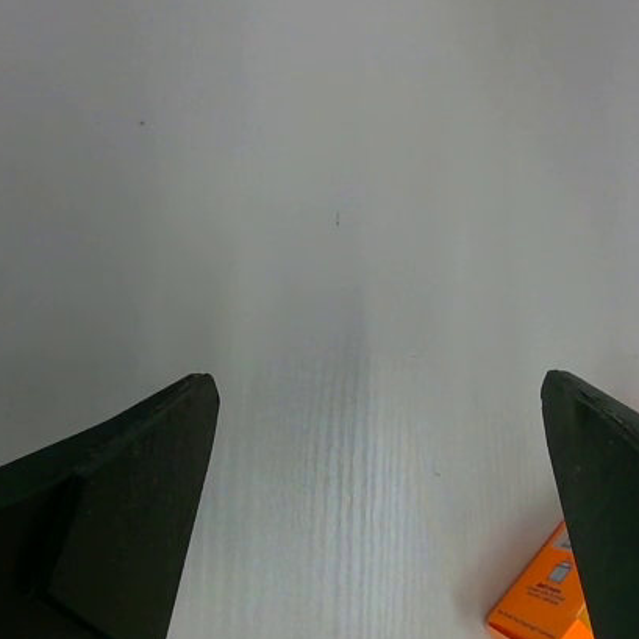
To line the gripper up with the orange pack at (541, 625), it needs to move 2.6 in to the right.
